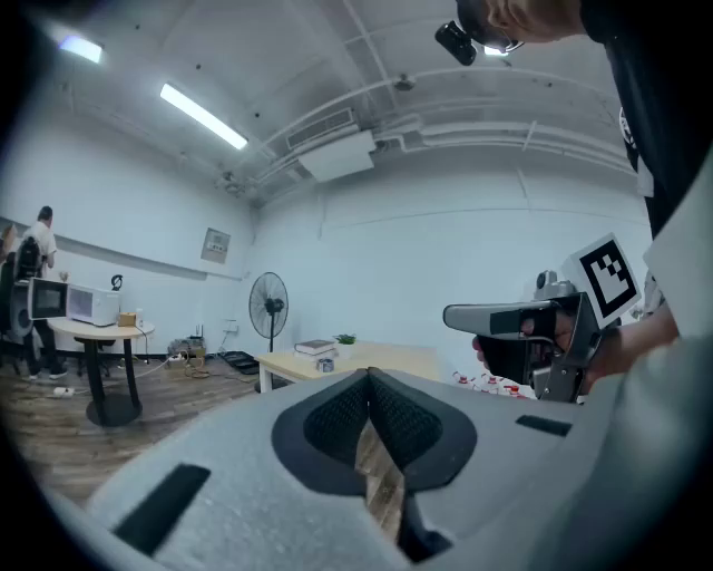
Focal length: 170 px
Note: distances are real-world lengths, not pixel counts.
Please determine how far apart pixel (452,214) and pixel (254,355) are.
11.3ft
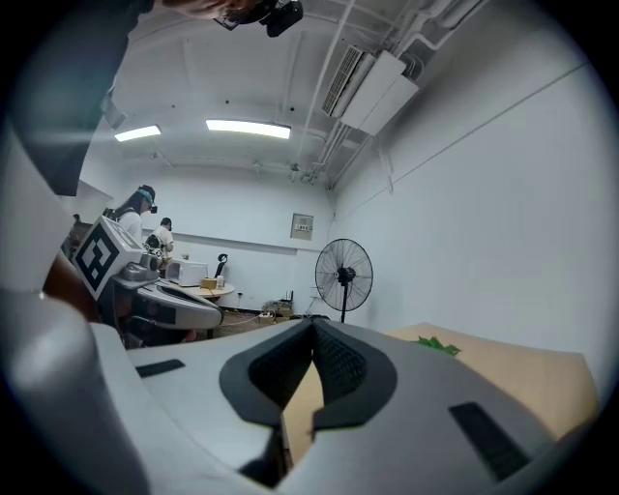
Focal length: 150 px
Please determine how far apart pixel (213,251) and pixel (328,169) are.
9.4ft
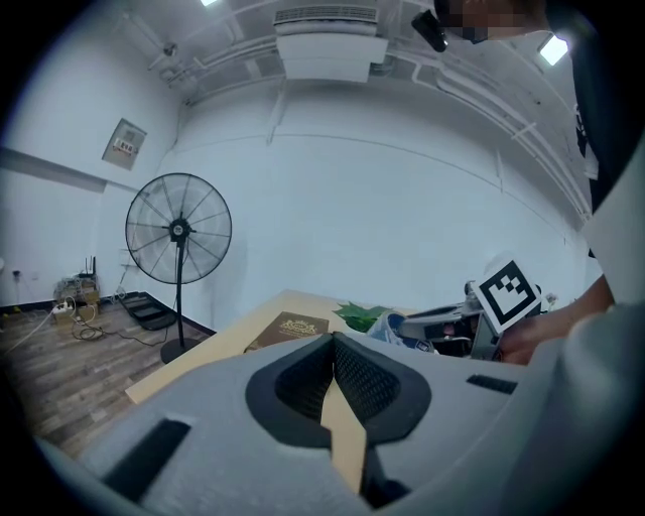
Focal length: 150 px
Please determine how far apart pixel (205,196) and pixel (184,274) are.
2.0ft
